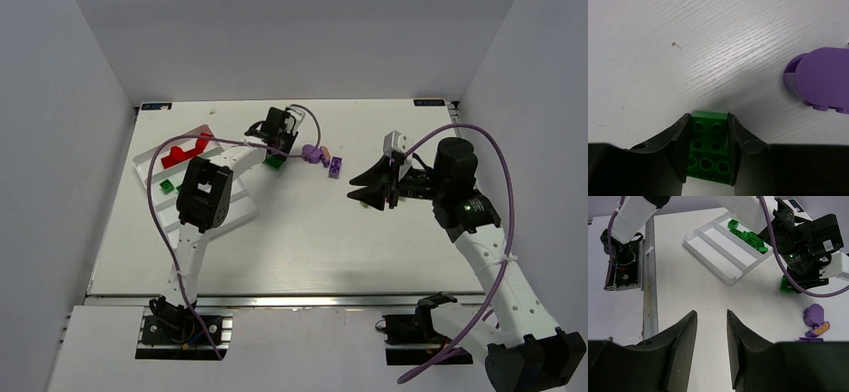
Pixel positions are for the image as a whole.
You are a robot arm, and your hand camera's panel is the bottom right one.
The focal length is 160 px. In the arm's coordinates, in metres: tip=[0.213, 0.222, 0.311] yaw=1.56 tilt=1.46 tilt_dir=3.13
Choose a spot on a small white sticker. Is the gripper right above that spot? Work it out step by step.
Small white sticker: pixel (828, 245)
Where the gripper would land: (711, 367)
Offset right in the image ≈ 0.229 m
Offset up in the image ≈ 0.195 m
Image right, in the arm's axes = (cos(yaw), sin(yaw)) = (cos(1.56), sin(1.56)) = (0.011, 1.000)
Image up, in the arm's axes = (-sin(yaw), cos(yaw)) = (-1.000, 0.011)
Move = offset right × image right + offset up × image up = 0.229 × (0.011, 1.000) + 0.195 × (-1.000, 0.011) = (-0.192, 0.231) m
New position = tip + move = (0.213, 0.222) + (-0.192, 0.231) = (0.021, 0.453) m
Length of the move = √((-0.192)² + 0.231²) = 0.300 m
Lined up (within 0.02 m)? 0.300 ≥ 0.02, so no
